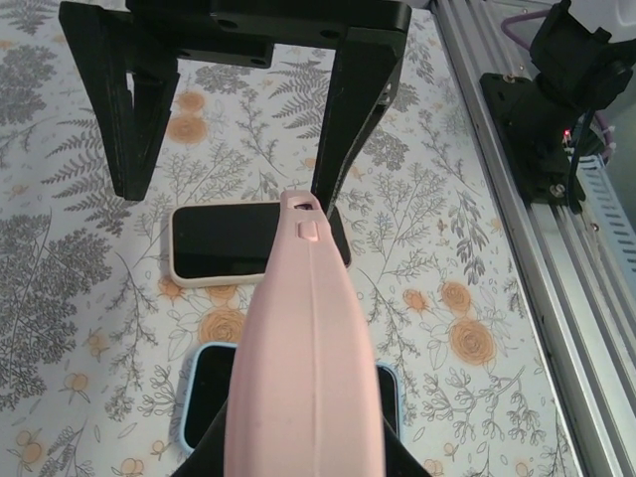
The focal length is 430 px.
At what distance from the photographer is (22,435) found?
0.853 ft

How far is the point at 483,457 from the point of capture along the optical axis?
1.042ft

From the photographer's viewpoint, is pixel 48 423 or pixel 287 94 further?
pixel 287 94

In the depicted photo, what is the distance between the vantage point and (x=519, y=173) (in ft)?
1.547

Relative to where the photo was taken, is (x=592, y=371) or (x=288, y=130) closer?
(x=592, y=371)

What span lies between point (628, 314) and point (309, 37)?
1.328 feet

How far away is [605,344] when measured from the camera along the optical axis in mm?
390

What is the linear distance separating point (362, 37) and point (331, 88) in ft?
0.065

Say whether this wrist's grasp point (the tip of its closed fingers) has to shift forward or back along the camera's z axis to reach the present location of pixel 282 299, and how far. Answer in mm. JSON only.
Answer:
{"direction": "back", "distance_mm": 17}

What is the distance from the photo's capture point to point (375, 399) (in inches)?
2.80

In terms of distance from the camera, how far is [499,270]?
411 mm

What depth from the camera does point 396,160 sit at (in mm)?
460

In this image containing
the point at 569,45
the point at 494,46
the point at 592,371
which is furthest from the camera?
the point at 494,46

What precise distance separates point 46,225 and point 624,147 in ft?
2.096

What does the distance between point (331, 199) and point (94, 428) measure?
0.228 metres

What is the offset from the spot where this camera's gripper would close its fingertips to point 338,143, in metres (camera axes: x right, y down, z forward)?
(0.012, -0.070, 0.067)

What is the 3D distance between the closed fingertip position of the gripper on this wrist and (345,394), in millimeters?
30

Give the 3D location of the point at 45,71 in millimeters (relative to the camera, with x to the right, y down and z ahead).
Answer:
(-285, -175, 426)

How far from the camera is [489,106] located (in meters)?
0.533

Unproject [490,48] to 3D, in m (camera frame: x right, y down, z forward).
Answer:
(0.239, -0.266, 0.613)

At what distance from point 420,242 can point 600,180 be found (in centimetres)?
25.2

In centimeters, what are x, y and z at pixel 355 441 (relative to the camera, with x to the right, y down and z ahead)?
(0.5, 3.0, 6.4)

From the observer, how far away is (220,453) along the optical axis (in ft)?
0.232

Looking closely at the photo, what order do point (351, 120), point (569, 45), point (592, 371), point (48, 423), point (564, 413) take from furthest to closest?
1. point (569, 45)
2. point (592, 371)
3. point (564, 413)
4. point (48, 423)
5. point (351, 120)

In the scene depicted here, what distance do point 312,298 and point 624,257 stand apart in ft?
1.568

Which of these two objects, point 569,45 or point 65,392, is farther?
point 569,45

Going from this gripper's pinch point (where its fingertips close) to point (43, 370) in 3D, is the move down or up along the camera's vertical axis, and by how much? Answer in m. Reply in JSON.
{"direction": "down", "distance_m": 0.057}
